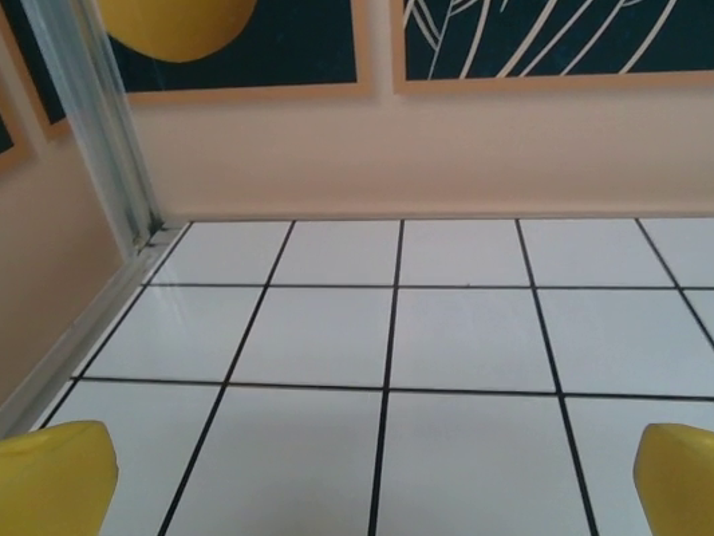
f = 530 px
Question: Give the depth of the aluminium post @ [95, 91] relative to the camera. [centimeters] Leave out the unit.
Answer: 46.4

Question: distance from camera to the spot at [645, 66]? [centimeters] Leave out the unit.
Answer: 41.3

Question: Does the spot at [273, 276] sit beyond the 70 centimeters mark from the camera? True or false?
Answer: False

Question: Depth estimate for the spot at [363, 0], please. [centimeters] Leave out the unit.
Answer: 41.6

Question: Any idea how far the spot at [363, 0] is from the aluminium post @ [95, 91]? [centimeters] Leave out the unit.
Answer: 24.7

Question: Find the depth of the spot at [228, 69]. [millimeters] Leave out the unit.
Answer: 461

